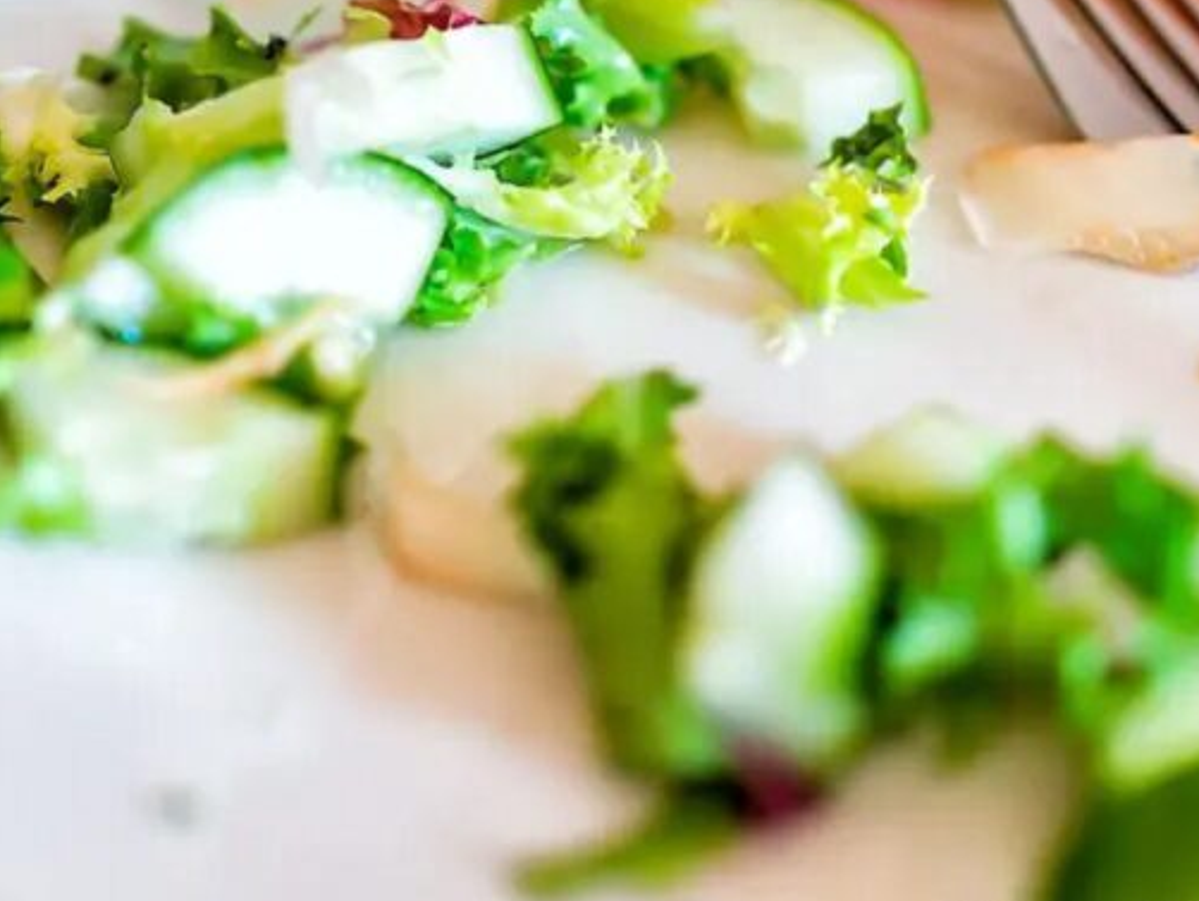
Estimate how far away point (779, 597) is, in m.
0.349
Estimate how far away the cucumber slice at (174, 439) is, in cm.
36.9
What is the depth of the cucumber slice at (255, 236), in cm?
37.8
